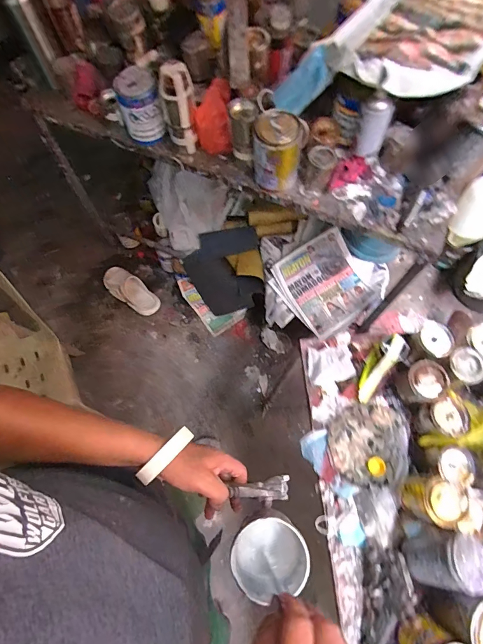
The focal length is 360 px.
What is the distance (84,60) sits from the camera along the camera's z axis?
1065 millimetres

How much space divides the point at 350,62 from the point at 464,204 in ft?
3.099

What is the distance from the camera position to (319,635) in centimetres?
23.9

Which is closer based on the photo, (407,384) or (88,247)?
(407,384)

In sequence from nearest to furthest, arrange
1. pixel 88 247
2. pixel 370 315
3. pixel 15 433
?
pixel 15 433 → pixel 370 315 → pixel 88 247

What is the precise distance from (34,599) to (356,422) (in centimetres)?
62.2

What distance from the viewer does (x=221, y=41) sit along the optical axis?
3.028 feet

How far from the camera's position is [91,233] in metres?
1.682

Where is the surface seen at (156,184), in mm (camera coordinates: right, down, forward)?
(-339, -535, 1457)

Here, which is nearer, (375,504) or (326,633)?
(326,633)

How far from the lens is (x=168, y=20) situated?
39.73 inches

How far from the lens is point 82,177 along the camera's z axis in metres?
1.886

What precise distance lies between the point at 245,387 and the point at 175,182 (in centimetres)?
85.2

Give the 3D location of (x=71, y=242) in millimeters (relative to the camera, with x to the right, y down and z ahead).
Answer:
(-804, -370, 1707)

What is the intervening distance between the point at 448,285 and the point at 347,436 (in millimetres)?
1202

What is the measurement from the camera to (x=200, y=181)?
4.649 feet

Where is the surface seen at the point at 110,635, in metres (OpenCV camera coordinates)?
(-0.098, 0.233, 0.247)

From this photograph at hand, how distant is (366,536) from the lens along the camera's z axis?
0.645m

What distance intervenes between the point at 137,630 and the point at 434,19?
4.135 ft

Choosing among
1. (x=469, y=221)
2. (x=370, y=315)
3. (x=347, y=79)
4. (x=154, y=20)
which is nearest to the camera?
(x=347, y=79)

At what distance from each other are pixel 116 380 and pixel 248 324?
0.607 meters

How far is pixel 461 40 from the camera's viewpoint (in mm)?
831

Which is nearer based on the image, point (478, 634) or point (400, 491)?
point (478, 634)
